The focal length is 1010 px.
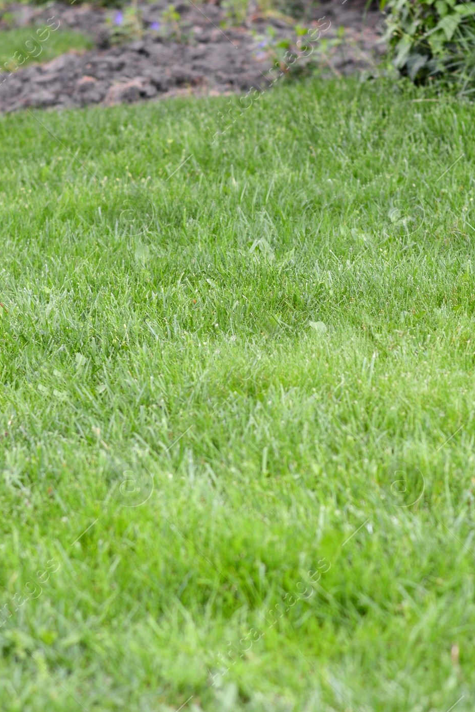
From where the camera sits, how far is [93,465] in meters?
2.63

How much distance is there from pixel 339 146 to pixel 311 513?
9.07 ft

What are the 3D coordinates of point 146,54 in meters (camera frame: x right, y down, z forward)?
(-0.62, -2.07, 6.92)

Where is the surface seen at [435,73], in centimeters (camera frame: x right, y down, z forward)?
(105, -150, 532)

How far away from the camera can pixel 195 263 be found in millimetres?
3763

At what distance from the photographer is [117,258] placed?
3.86 m

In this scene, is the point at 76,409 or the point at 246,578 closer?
the point at 246,578

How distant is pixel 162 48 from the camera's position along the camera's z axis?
22.7ft

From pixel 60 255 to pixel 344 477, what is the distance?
1.86m

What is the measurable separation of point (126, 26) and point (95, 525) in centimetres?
571

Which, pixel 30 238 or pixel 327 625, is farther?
pixel 30 238

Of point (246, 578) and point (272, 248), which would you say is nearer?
point (246, 578)

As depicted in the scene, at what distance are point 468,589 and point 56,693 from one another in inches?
34.0

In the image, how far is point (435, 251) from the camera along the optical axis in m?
3.71

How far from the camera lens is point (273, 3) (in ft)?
27.3

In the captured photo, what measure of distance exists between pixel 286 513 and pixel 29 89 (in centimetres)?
478

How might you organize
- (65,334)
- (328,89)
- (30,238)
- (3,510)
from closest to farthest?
(3,510), (65,334), (30,238), (328,89)

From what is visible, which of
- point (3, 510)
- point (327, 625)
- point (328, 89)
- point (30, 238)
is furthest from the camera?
point (328, 89)

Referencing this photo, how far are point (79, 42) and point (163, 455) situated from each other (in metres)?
5.79

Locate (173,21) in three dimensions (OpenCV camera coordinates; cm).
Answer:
(-46, -244, 734)

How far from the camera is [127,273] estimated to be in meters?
3.74

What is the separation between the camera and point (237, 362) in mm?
3046

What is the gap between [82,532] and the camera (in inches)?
93.5
